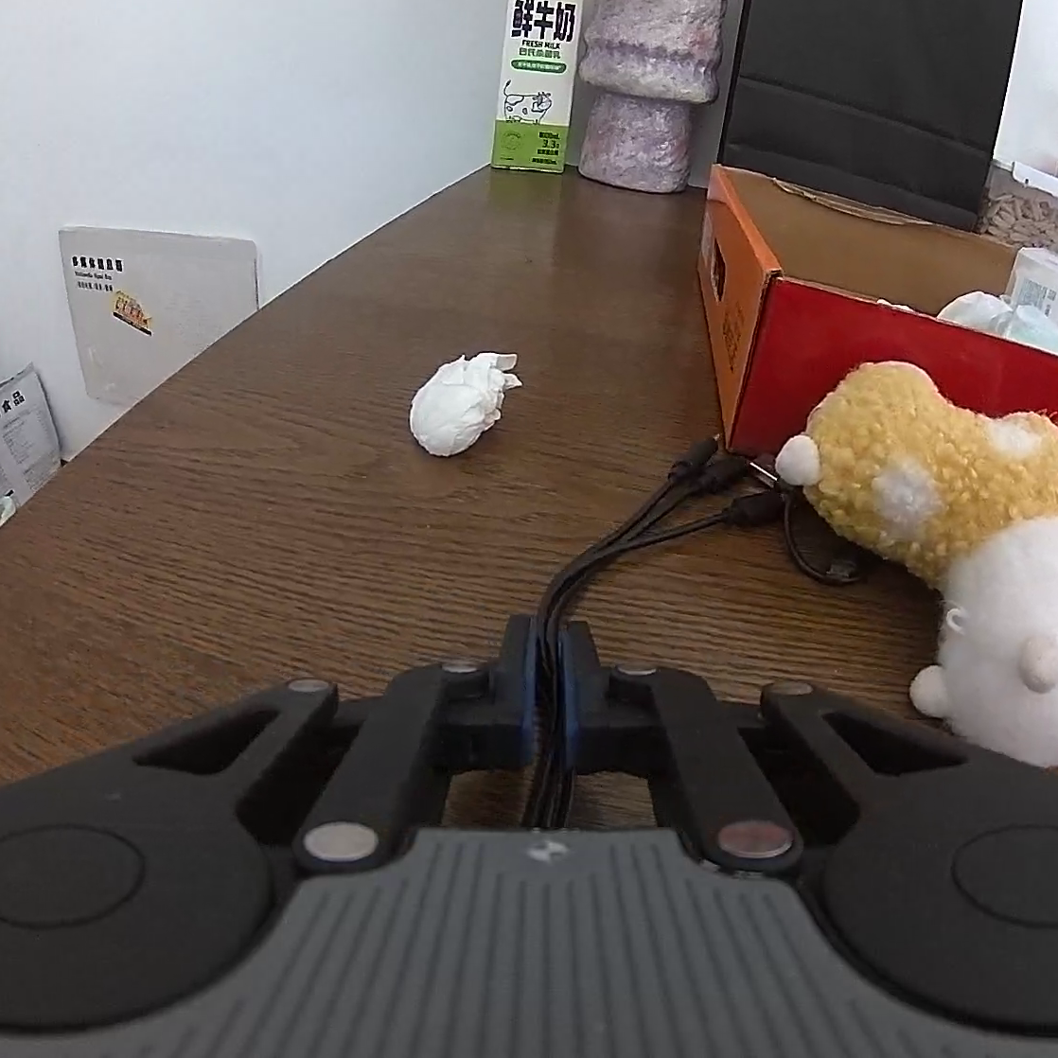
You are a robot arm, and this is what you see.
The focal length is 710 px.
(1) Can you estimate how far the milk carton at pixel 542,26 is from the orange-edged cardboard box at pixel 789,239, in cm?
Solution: It comes to 34.4 centimeters.
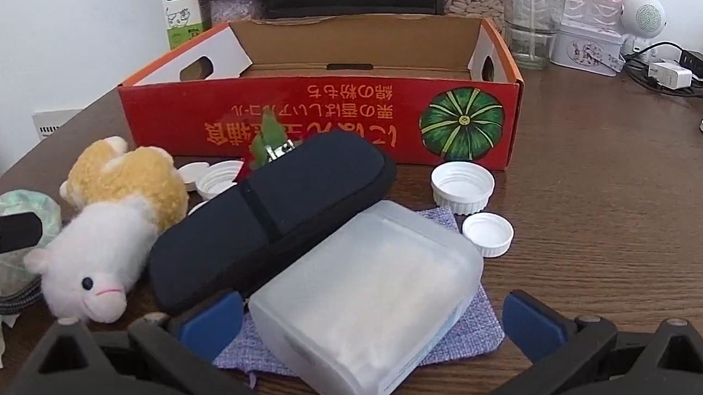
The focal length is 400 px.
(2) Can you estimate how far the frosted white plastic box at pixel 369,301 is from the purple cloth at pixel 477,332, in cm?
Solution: It comes to 6.1 centimeters.
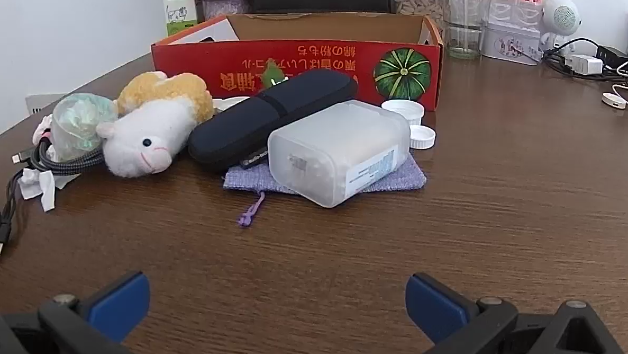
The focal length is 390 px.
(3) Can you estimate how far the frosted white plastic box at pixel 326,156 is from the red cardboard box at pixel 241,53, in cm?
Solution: It comes to 21.8 centimeters.
